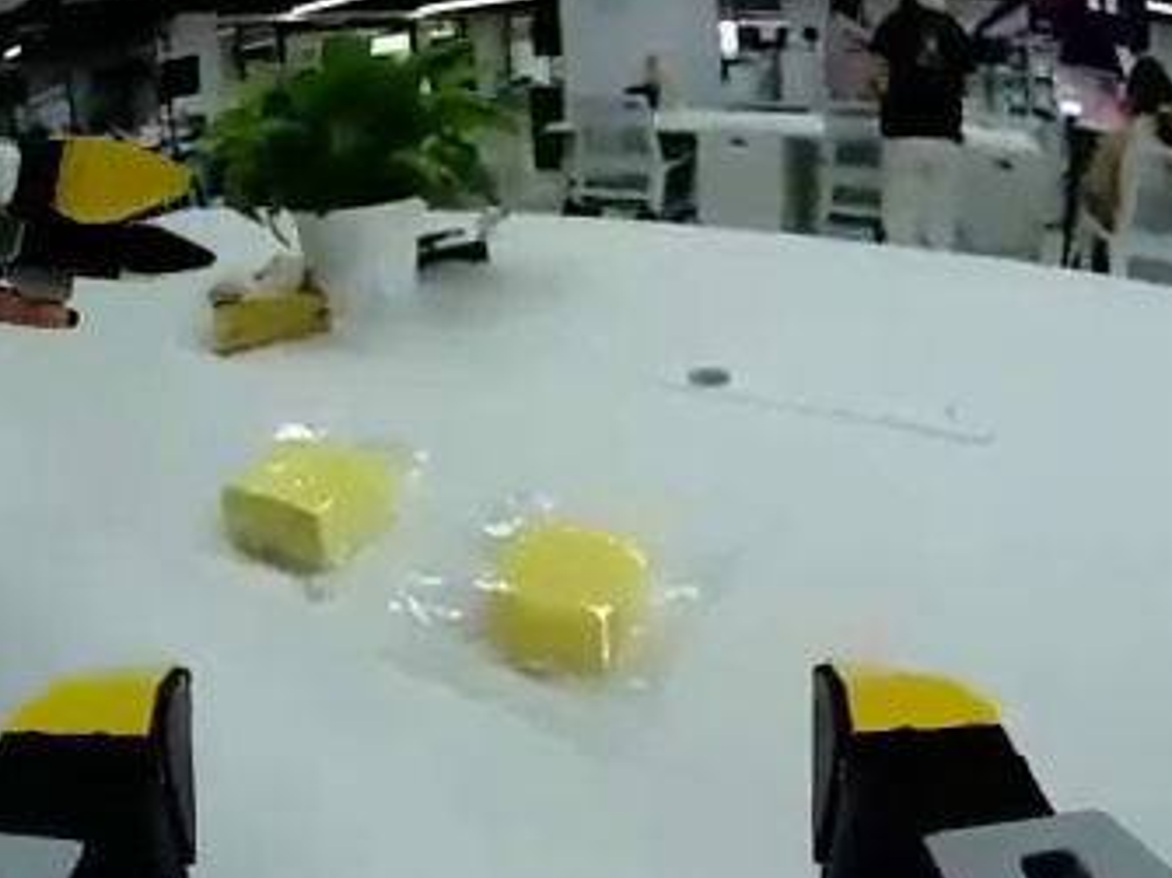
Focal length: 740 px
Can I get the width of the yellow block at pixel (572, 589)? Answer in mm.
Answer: 75 millimeters
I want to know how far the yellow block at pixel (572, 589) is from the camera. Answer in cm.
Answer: 32.9 centimeters
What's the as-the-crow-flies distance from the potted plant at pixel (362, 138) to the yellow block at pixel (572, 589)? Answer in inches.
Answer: 24.0 inches
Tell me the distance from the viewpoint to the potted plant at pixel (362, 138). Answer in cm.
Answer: 79.2 centimeters
